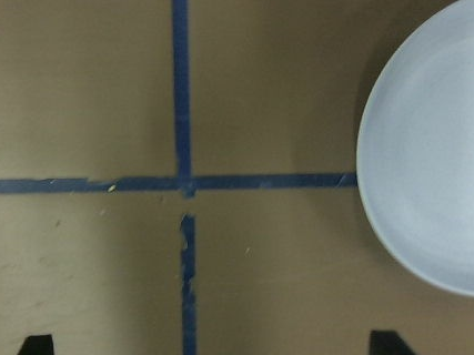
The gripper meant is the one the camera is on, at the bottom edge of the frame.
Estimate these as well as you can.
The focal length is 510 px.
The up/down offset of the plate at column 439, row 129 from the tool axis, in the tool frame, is 6 centimetres up.
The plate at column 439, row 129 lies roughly 26 centimetres from the fingertips.
